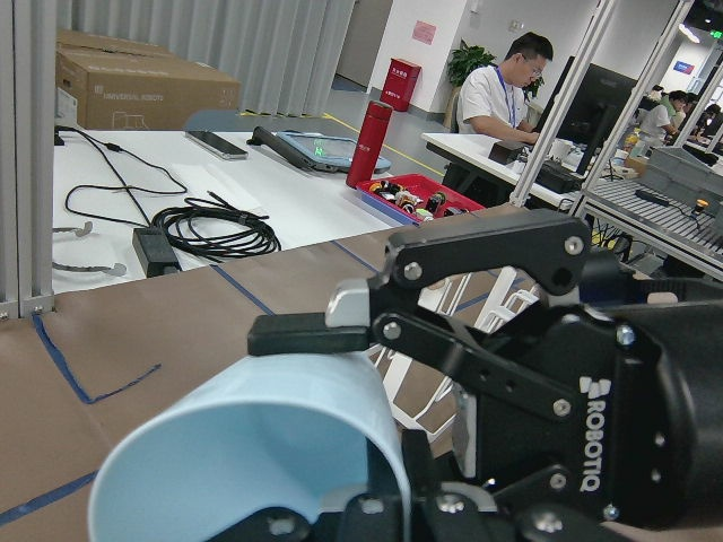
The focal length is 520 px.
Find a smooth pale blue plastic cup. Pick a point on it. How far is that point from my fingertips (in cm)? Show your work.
Where the fingertips would meet: pixel (404, 460), depth ≈ 16.0 cm
Smooth pale blue plastic cup: pixel (275, 431), depth ≈ 18.0 cm
Ahead = object depth − fingertip depth = 18.0 − 16.0 = 2.0 cm
Right of the fingertips ≈ -4.3 cm
Down from the fingertips ≈ -0.3 cm
Straight-line distance = √(ahead² + right² + down²) = √(2.0² + (-4.3)² + (-0.3)²) = 4.8 cm
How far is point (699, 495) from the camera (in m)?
0.146
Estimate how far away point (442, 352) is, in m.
0.158
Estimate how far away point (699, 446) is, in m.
0.142
